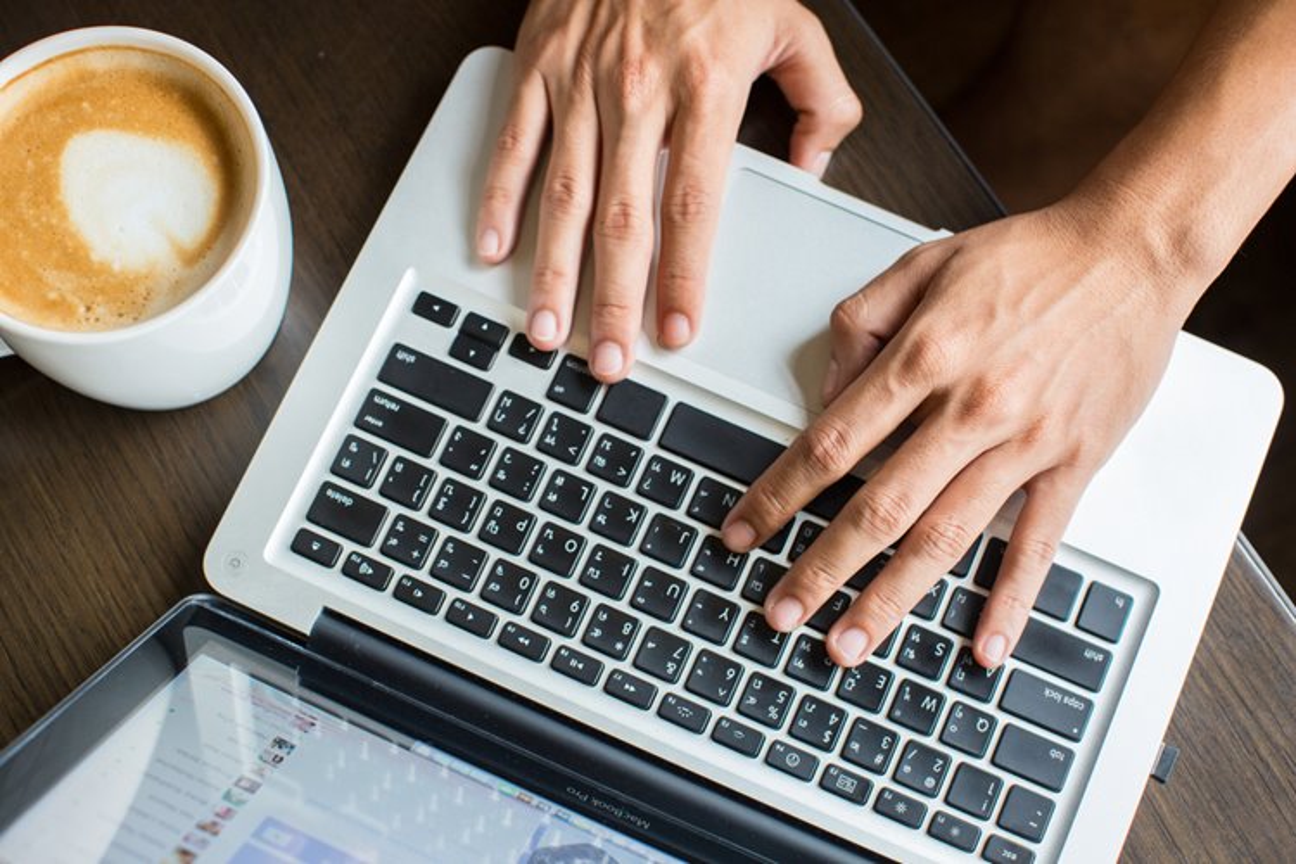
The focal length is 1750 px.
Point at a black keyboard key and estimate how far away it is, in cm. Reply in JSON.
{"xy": [717, 444], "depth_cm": 62.3}
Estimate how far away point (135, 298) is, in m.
0.584
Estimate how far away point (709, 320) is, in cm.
63.4
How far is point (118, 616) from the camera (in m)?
0.636
